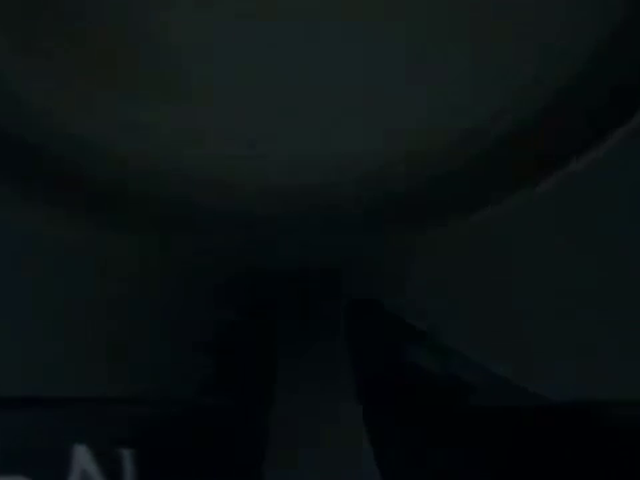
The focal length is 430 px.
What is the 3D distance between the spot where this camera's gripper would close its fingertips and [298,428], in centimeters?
3.5

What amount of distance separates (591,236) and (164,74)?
0.425ft

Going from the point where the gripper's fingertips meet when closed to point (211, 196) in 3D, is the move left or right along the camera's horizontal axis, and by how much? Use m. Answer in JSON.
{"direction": "left", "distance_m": 0.029}

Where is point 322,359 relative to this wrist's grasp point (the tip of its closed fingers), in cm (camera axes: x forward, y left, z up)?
(1.1, 0.0, -1.3)

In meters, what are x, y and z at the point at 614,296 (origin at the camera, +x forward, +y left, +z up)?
(0.135, -0.086, -0.017)

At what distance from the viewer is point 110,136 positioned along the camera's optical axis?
109 mm

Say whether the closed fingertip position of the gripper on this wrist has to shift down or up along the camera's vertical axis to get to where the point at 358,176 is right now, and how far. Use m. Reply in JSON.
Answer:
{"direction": "up", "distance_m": 0.037}

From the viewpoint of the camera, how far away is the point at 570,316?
133 millimetres

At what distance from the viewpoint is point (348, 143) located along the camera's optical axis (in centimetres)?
11.8

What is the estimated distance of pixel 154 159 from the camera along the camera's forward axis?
111 millimetres

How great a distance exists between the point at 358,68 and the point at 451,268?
62 mm

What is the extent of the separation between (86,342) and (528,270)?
0.128 metres

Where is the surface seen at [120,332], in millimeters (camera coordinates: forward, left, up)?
(113, 55, -25)

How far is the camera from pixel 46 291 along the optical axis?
112 mm

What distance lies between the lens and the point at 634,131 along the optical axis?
0.133 meters

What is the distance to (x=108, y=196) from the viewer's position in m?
0.109

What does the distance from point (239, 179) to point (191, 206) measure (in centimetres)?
1.5

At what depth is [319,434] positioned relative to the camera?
122 millimetres

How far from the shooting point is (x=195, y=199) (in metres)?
0.113

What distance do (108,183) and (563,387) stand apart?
14.2 cm

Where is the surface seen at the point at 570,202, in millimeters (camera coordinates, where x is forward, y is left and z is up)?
(131, -72, 11)
